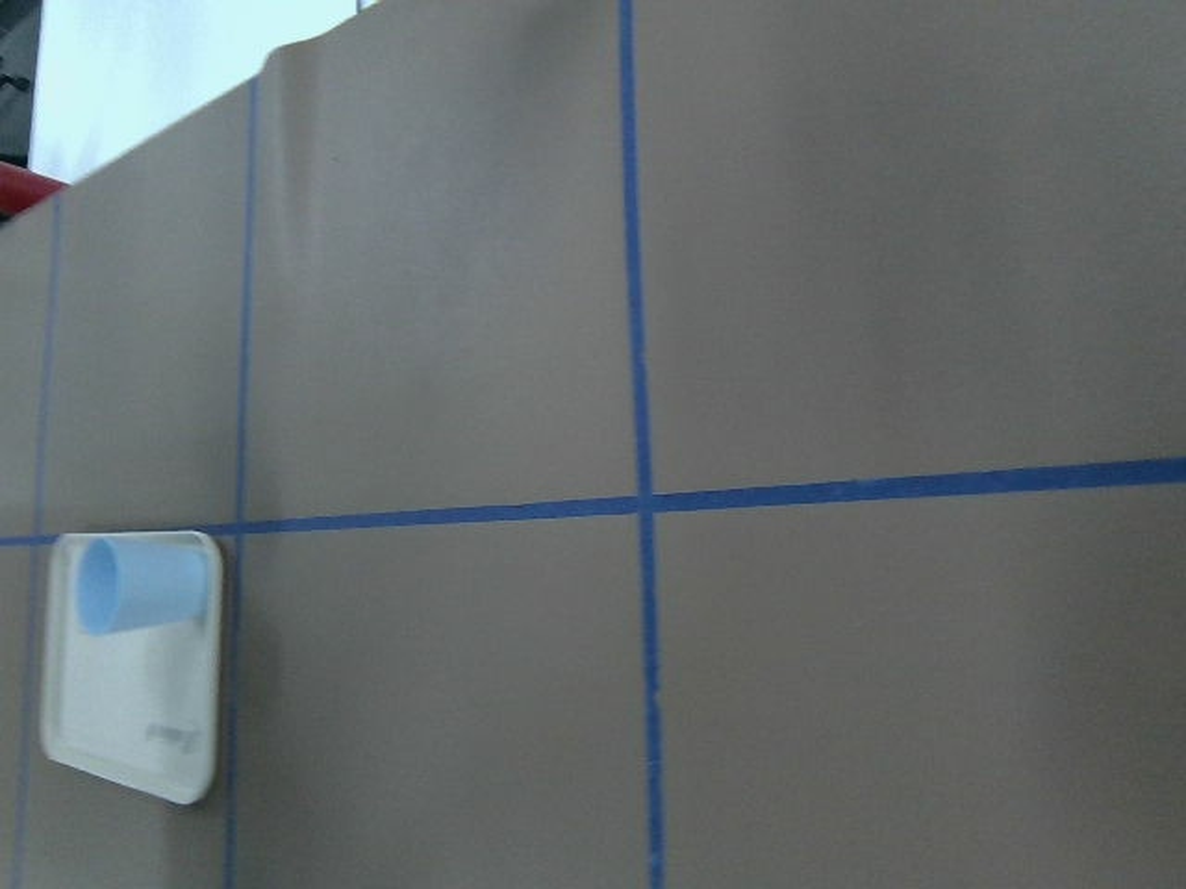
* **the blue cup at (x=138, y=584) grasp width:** 0.067 meters
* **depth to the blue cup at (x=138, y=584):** 0.661 meters
